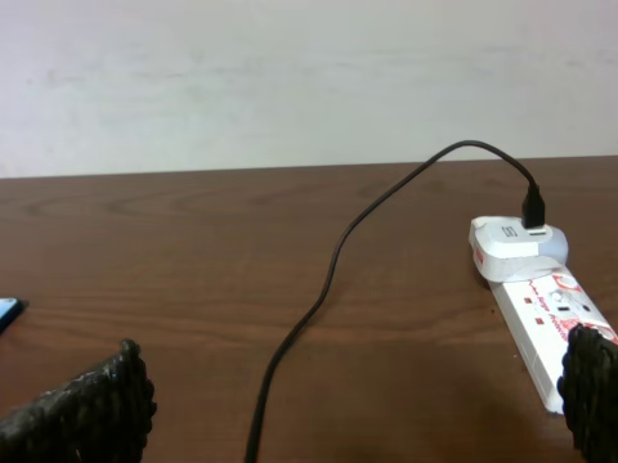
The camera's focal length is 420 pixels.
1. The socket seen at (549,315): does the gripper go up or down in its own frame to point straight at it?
down
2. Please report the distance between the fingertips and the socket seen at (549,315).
25.5 cm
